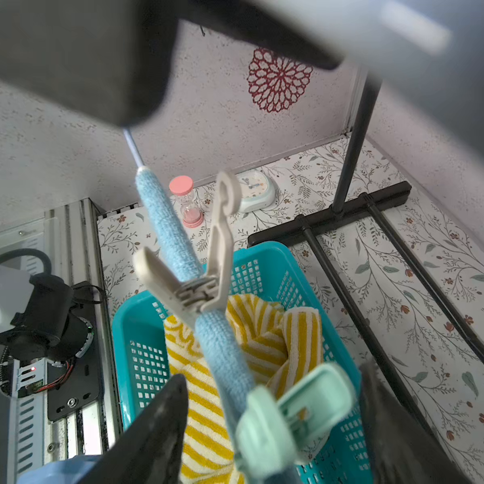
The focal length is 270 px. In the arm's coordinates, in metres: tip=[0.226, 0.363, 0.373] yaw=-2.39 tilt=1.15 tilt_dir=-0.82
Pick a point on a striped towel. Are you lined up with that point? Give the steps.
Striped towel: at (279, 336)
Where the gripper would land if lowered straight down: (275, 454)
Error right in the image ≈ 0.003 m
Error up in the image ≈ 0.109 m
Image right, in the arm's axes = (cos(yaw), sin(yaw)) = (cos(-2.39), sin(-2.39)) = (-0.731, -0.683)
Image up, in the arm's axes = (-sin(yaw), cos(yaw)) = (0.683, -0.731)
Move = error right × image right + error up × image up = 0.003 × (-0.731, -0.683) + 0.109 × (0.683, -0.731) = (0.072, -0.082) m
Goal = tip + move = (0.226, 0.363) + (0.072, -0.082) = (0.298, 0.281) m
Distance to move = √(0.072² + (-0.082)²) = 0.109 m
Lined up (within 0.02 m)? 0.109 ≥ 0.02, so no
